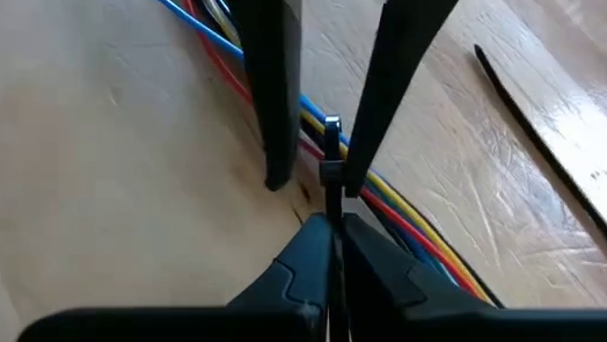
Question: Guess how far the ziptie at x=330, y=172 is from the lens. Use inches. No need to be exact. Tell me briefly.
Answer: Relative to the camera, the ziptie at x=330, y=172 sits at a depth of 4 in.

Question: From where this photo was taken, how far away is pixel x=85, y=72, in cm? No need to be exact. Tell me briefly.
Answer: In camera coordinates, pixel x=85, y=72 has a depth of 13 cm.

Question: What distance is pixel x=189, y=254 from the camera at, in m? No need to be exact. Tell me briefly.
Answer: Looking through the camera, pixel x=189, y=254 is about 0.11 m away.

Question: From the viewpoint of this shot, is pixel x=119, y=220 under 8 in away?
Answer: Yes

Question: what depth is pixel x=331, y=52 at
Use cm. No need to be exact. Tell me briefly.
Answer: Pixel x=331, y=52 sits 16 cm from the camera.

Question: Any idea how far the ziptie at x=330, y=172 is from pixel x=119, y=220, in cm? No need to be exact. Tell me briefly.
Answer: The straight-line distance between the ziptie at x=330, y=172 and pixel x=119, y=220 is 6 cm.

